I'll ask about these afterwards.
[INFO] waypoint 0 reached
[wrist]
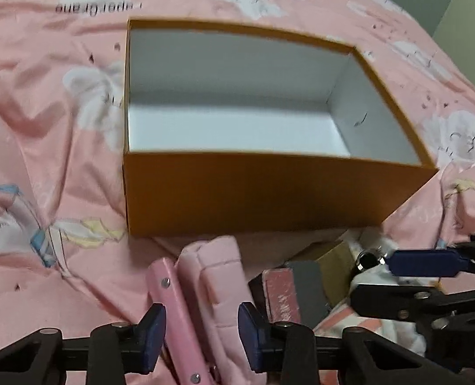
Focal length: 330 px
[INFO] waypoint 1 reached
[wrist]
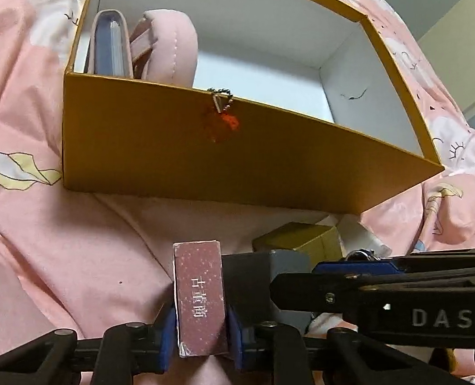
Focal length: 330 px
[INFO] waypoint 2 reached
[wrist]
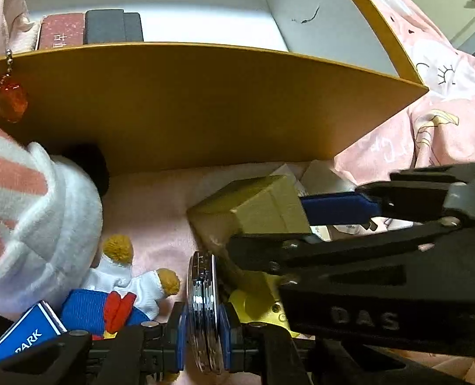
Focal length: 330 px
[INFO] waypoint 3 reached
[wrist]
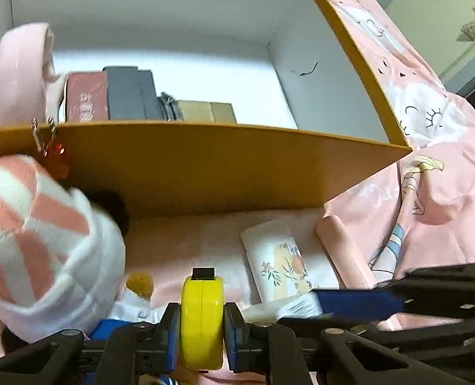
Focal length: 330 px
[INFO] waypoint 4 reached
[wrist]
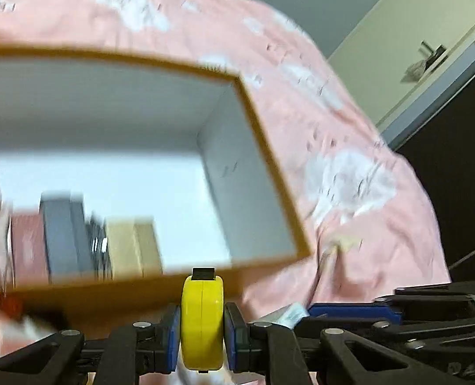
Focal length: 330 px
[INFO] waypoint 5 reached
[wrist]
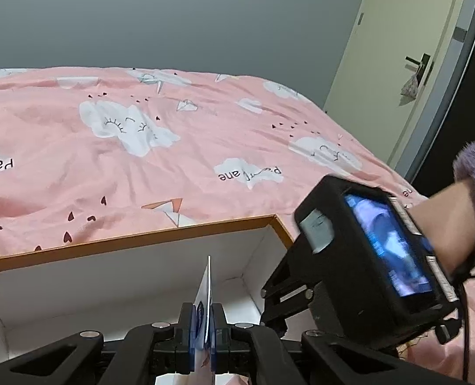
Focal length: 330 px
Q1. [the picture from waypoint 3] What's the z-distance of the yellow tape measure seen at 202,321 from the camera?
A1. 12.2 cm

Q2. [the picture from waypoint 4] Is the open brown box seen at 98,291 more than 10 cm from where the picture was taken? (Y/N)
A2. Y

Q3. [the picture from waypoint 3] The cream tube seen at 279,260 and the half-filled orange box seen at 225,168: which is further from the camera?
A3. The cream tube

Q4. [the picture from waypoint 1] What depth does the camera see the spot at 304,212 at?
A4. 28.6 cm

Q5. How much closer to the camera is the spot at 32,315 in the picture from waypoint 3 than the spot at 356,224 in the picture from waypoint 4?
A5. 30.7 cm

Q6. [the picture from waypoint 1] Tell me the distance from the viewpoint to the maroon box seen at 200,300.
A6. 13.0 cm

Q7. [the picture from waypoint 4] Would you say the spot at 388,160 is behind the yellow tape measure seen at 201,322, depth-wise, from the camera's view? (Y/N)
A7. Y

